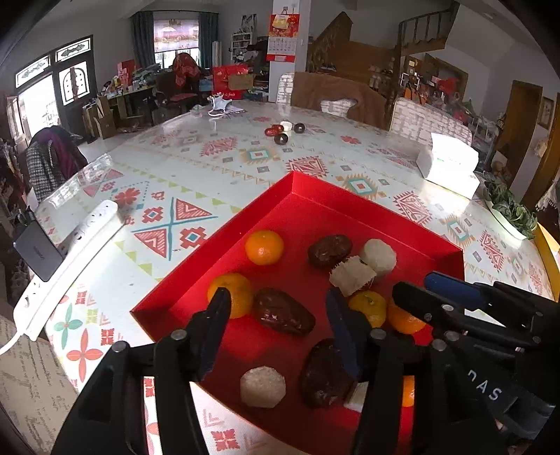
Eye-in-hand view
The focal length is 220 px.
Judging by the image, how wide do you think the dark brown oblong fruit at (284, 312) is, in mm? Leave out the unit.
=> 26
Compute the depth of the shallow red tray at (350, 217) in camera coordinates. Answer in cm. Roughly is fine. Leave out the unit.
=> 24
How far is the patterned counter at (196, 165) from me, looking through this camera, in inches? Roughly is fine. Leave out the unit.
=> 13
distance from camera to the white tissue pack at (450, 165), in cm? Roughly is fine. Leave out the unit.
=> 31
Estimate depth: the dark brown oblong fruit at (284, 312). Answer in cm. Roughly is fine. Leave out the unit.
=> 14
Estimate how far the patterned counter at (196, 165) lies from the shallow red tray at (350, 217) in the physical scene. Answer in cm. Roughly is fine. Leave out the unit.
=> 25
